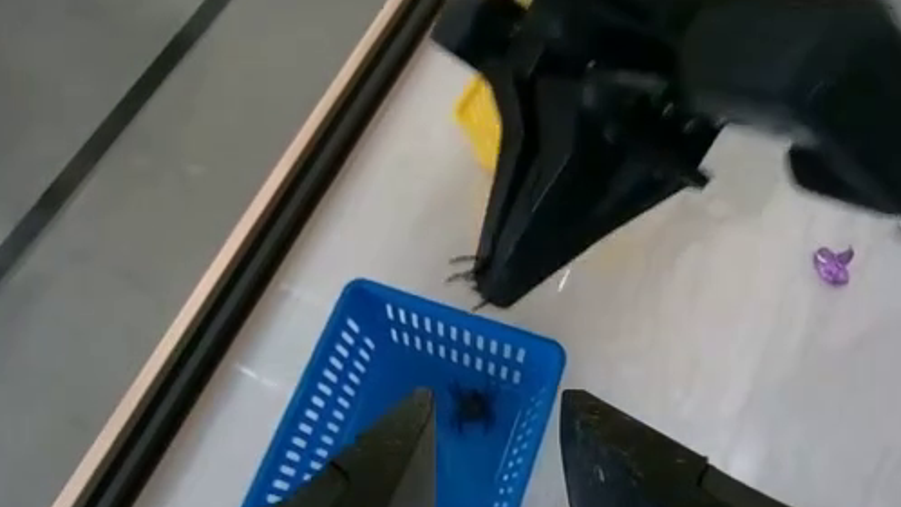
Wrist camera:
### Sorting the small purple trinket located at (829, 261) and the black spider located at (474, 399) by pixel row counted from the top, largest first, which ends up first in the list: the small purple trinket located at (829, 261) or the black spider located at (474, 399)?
the black spider

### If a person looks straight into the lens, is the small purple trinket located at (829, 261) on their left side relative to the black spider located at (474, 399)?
yes

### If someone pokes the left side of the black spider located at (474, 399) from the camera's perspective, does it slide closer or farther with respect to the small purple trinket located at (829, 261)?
closer

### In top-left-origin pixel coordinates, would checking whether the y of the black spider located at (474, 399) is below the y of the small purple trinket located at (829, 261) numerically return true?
no

